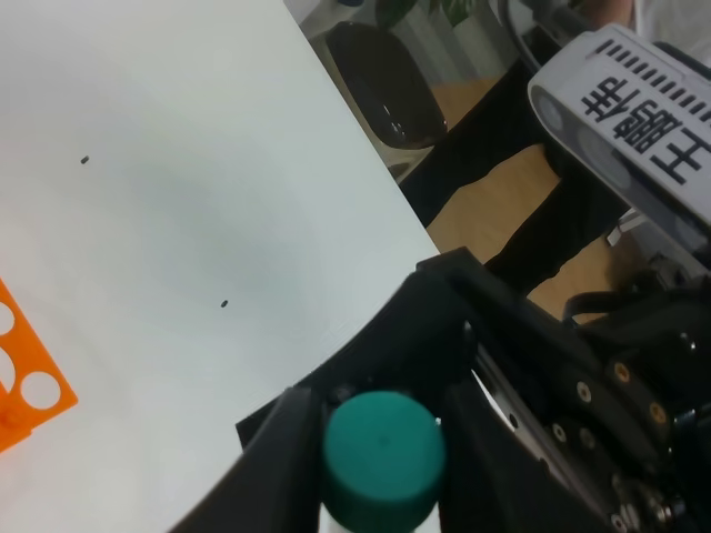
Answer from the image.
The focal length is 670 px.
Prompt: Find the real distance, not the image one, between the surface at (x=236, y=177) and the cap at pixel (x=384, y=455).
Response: ~39.3 centimetres

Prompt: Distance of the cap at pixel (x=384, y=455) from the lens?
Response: Maybe 10.2 centimetres.

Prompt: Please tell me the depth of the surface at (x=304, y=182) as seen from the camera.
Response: Approximately 52.2 centimetres.

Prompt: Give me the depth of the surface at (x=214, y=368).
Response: Close to 39.8 centimetres.

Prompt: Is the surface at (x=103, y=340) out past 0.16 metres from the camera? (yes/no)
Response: Yes

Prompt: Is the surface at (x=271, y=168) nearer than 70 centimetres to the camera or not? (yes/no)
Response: Yes

